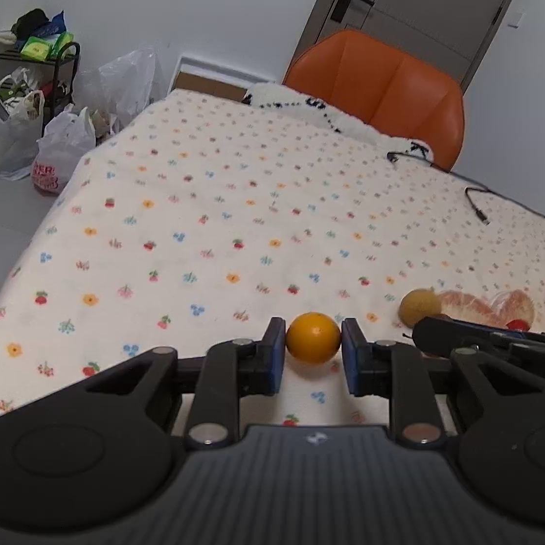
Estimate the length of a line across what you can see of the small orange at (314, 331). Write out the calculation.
Physical span ≈ 2.2 cm
Edges: (306, 364), (319, 313)
Span in the image = √((319 - 306)² + (364 - 313)²) = 53 px
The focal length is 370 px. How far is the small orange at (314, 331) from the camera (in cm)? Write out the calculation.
Distance = focal length × physical span / span in the image = 370 × 2.2 / 53 = 15.4 cm
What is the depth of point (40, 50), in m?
1.05
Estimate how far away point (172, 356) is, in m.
0.09
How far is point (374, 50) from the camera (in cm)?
88.6
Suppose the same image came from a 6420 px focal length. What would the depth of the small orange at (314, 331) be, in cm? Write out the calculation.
Distance = focal length × physical span / span in the image = 6420 × 2.2 / 53 = 266.5 cm
